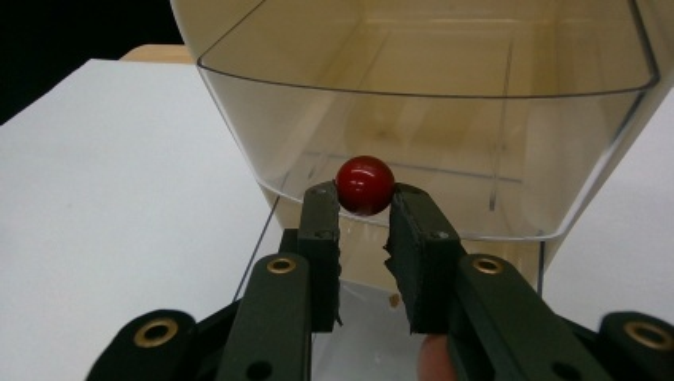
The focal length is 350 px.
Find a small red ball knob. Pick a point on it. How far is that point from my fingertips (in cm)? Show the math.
Where the fingertips would meet: pixel (363, 210), depth ~ 11.2 cm
Small red ball knob: pixel (364, 184), depth ~ 9.9 cm
Forward = object depth - fingertip depth = 9.9 - 11.2 = -1.3 cm
Right of the fingertips ~ -0.1 cm
Down from the fingertips ~ -0.8 cm
Straight-line distance = sqrt(forward**2 + right**2 + down**2) = sqrt((-1.3)**2 + (-0.1)**2 + (-0.8)**2) = 1.5 cm
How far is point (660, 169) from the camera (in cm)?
23.9
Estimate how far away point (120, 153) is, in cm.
38.0
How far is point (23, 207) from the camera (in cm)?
35.0
